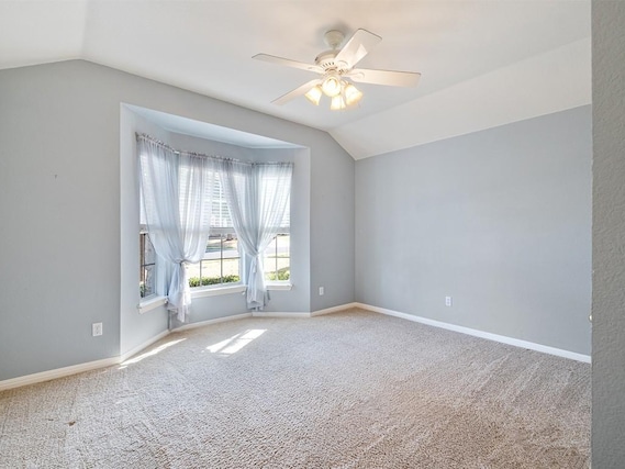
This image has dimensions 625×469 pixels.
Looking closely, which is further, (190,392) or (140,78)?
(140,78)

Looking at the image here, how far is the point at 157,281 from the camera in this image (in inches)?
154

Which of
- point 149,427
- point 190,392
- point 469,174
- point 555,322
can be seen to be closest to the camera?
point 149,427

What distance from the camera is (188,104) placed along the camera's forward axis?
3.49 meters

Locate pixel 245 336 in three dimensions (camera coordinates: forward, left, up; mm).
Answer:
(3776, 782, -1200)

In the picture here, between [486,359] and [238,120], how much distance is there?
375cm

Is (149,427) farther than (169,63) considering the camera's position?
No

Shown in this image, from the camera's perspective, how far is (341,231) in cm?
498

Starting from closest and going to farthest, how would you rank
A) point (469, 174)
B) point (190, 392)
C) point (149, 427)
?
1. point (149, 427)
2. point (190, 392)
3. point (469, 174)

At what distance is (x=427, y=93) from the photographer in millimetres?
3419

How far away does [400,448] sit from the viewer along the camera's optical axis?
1.83 metres

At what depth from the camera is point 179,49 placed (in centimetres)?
266

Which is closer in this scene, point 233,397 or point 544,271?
point 233,397

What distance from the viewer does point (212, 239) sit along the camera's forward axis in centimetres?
443

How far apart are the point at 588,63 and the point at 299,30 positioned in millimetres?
2383

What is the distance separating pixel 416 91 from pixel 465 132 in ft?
2.87

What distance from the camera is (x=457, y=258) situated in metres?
3.92

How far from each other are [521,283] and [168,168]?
163 inches

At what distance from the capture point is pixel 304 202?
15.2ft

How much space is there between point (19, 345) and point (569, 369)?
15.2 ft

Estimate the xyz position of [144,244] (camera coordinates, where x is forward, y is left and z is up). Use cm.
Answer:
(376, 194, -11)

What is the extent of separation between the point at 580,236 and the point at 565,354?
115 centimetres

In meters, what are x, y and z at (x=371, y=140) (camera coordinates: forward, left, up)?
(4.55, -0.86, 1.36)
